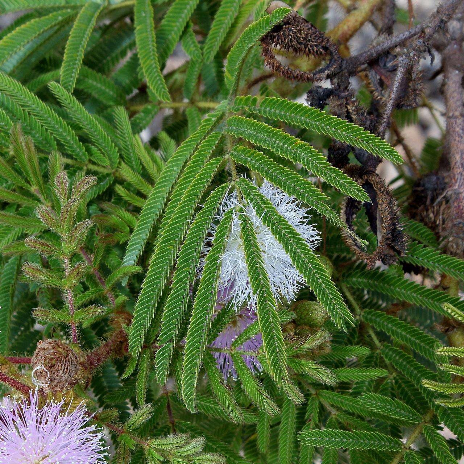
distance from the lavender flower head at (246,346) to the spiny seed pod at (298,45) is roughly 69 millimetres
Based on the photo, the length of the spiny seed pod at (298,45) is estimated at 20 millimetres.
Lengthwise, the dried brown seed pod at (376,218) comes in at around 22 millimetres.
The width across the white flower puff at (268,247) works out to 26 millimetres.
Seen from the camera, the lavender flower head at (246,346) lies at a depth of 147 millimetres.
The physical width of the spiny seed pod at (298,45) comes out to 13 millimetres.
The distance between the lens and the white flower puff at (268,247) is 135 millimetres.
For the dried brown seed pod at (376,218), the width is 13 millimetres.
